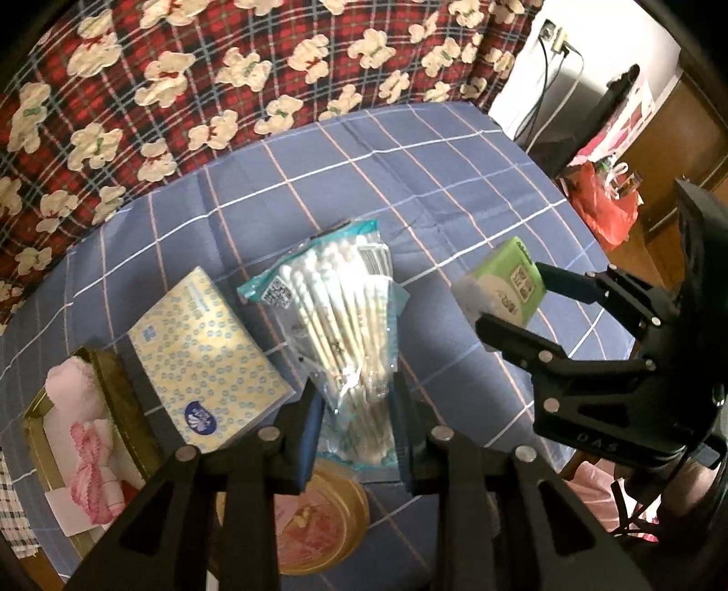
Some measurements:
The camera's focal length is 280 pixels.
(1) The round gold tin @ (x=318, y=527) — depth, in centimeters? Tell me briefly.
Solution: Along the camera's viewing axis, the round gold tin @ (x=318, y=527) is 15.2 centimeters out.
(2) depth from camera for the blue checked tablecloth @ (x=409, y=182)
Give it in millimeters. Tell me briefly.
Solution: From the lens, the blue checked tablecloth @ (x=409, y=182) is about 333 millimeters away.
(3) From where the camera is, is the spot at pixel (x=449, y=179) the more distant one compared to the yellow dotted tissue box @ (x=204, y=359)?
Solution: Yes.
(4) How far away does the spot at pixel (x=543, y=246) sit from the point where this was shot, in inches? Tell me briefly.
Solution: The camera is separated from the spot at pixel (x=543, y=246) by 12.9 inches.
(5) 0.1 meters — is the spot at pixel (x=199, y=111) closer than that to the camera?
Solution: No.
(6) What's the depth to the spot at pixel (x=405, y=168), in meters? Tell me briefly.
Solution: The distance between the lens and the spot at pixel (x=405, y=168) is 0.341 meters.
